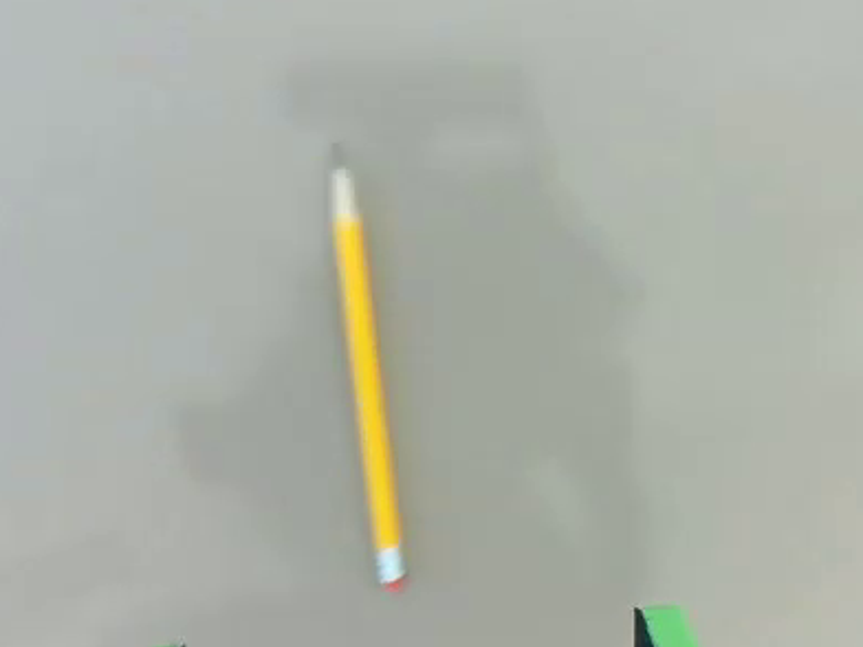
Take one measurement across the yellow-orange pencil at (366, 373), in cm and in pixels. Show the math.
Actual span: about 16.2 cm
Edges: (338, 147), (393, 591)
Span in the image = sqrt((393 - 338)^2 + (591 - 147)^2) = 447 px
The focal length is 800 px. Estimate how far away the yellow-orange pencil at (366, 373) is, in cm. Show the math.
Distance from the camera = focal length * actual span / span in the image = 800 * 16.2 / 447 = 29.0 cm
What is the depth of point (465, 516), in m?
0.29
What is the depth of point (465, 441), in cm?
28.5
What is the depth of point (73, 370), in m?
0.29
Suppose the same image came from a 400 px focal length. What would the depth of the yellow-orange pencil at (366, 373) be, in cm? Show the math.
Distance from the camera = focal length * actual span / span in the image = 400 * 16.2 / 447 = 14.5 cm
